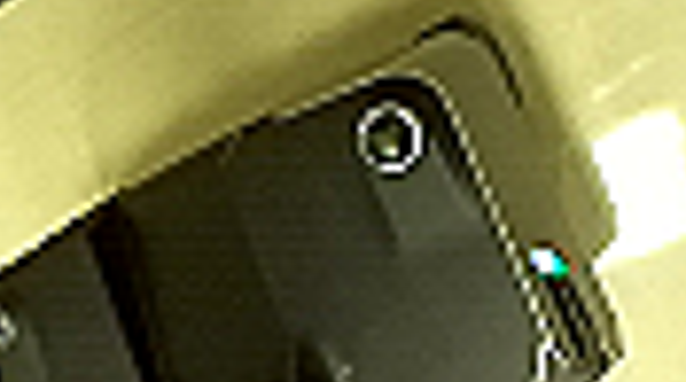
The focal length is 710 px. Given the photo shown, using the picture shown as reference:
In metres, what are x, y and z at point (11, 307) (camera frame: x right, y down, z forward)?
(-0.364, 0.129, 0.812)

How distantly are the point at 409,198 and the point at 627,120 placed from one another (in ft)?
1.028

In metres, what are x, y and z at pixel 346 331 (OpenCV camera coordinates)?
(0.004, 0.120, 0.607)

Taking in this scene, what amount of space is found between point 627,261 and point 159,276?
1.664ft

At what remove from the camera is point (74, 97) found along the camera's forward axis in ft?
3.459

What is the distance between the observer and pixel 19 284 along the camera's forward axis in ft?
2.649

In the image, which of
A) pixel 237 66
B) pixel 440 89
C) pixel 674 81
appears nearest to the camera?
pixel 440 89

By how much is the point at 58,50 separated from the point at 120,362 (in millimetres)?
515

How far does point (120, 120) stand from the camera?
1030 millimetres

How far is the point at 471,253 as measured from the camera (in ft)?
1.786

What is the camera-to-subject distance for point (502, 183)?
549 mm

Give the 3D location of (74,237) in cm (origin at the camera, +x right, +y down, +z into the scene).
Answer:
(-27.8, 4.8, 75.7)

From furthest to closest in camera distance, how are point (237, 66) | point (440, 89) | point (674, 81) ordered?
point (237, 66) > point (674, 81) > point (440, 89)

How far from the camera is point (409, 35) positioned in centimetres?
81.7

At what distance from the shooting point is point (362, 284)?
0.595 metres

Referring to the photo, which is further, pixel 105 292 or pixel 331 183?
pixel 105 292

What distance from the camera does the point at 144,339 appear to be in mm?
757

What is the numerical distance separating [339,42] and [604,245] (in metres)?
0.393

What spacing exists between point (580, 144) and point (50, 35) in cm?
76.0

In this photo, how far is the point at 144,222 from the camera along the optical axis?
30.11 inches

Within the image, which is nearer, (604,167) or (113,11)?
(604,167)

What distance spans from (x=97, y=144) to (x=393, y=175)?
637mm

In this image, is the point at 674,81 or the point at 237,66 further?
the point at 237,66
